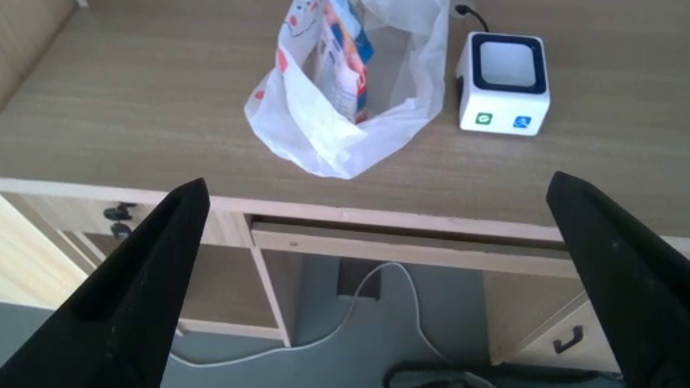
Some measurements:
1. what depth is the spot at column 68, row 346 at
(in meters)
Around 0.073 meters.
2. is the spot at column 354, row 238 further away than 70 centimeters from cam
no
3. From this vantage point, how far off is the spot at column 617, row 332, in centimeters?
9.9 centimeters or so.
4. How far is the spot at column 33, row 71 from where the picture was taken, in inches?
Depth: 22.7 inches.
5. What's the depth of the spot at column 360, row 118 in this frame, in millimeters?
I'd estimate 510 millimeters.
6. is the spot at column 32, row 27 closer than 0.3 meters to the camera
no
